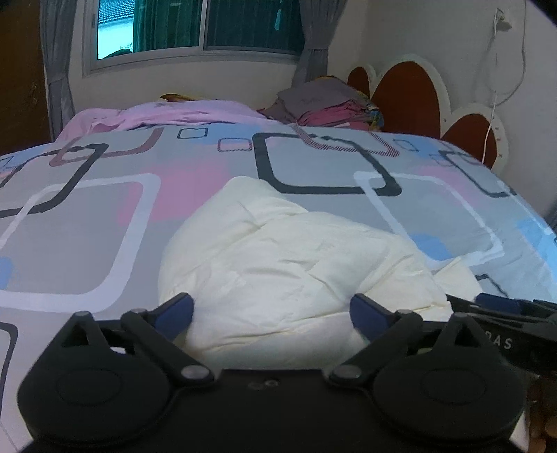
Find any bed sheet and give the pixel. (104, 223)
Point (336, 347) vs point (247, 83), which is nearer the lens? Point (336, 347)
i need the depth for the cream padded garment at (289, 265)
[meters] 0.146 m
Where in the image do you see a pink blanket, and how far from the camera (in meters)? (164, 117), 0.660 m
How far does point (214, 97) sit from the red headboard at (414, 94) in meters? 1.307 m
